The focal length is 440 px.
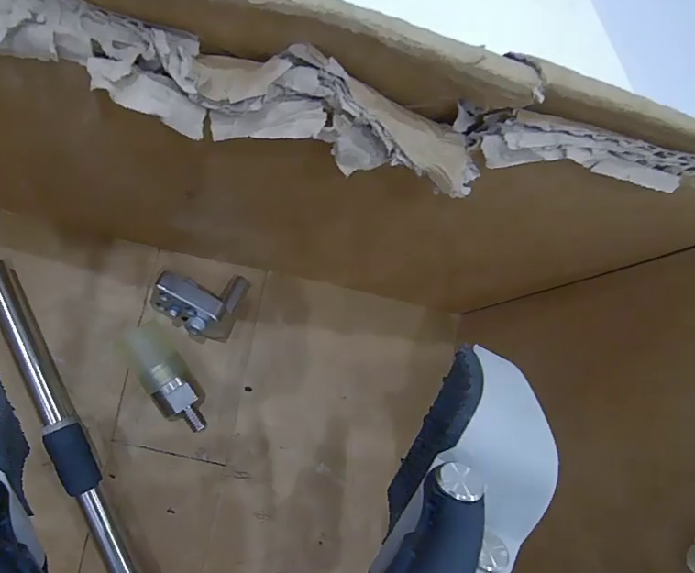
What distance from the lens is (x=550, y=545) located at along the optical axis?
177 millimetres

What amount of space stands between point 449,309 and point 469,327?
1.4 centimetres

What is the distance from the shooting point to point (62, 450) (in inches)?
6.59

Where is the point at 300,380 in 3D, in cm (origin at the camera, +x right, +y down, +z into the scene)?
(-2.8, 5.0, 23.2)

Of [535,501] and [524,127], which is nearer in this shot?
[535,501]

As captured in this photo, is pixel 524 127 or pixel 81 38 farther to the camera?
pixel 524 127

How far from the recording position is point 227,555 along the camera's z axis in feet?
0.659

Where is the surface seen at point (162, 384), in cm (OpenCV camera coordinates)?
(-9.0, 4.7, 19.6)

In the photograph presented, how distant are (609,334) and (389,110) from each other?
12.5 centimetres

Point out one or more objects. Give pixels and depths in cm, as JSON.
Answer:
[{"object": "translucent cap", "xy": [165, 376], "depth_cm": 19.7}, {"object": "small grey metal bracket", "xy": [199, 308], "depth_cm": 20.9}]

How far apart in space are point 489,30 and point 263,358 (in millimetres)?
268

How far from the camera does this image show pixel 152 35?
0.327 feet

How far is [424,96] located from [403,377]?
0.166 metres

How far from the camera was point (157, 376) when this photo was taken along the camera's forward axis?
19.7 cm

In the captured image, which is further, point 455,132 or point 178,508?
point 178,508

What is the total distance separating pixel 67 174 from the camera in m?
0.166

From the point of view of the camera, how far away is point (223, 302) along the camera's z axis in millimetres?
220

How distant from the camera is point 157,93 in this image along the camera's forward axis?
0.351ft
